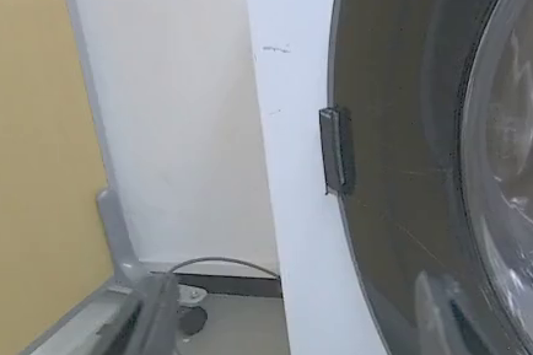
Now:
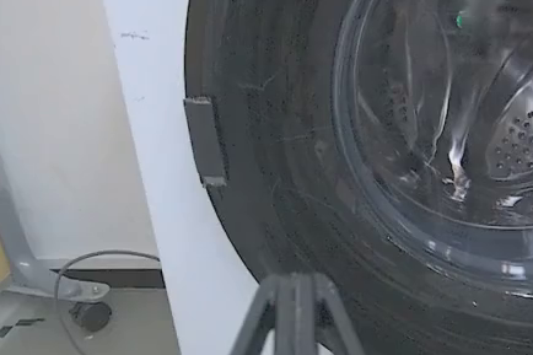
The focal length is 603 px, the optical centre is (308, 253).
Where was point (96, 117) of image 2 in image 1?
[202, 126]
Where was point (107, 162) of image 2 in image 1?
[210, 170]
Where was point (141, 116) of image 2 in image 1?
[274, 127]
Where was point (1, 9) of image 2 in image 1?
[120, 20]
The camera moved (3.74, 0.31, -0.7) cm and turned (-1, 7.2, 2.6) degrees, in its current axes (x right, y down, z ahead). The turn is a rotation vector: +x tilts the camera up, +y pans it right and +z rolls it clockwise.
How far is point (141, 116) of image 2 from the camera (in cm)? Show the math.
Match in image 1: (274, 127)
Lens distortion: small
With the camera's turn undone = (274, 127) rotated by (1, -7.2, -2.6) degrees = (191, 117)
Parallax in x = 191 - 141 = 50 px
Pixels from centre = 191 - 308 = -117 px
Depth = (focal length * move right - pixels from centre * move ahead) / parallax = (603 * 3.74 - (-117) * (-0.7)) / 50 = (2255.22 - 81.9) / 50 = 2173.32 / 50 = 43.5 cm
